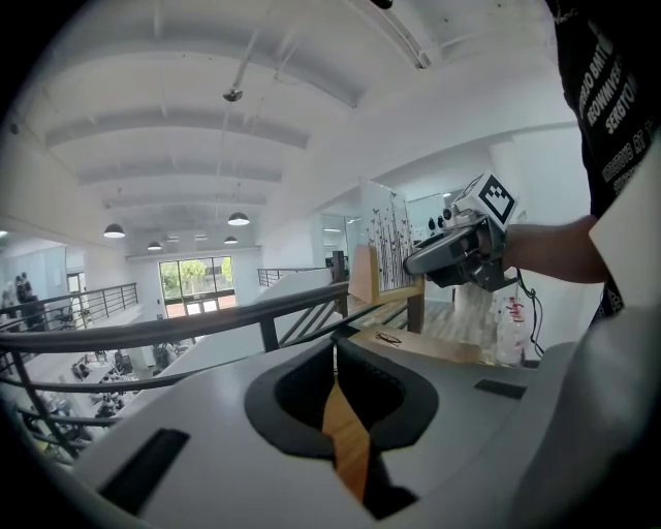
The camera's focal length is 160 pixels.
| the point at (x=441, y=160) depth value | 5 ft |
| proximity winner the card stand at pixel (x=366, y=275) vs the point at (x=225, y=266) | the card stand at pixel (x=366, y=275) |
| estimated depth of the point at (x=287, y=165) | 12 ft |
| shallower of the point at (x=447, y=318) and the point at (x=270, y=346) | the point at (x=270, y=346) |
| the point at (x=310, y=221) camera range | 12 ft |
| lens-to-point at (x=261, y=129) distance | 8 ft |
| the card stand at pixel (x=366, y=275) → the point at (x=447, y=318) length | 10 ft |
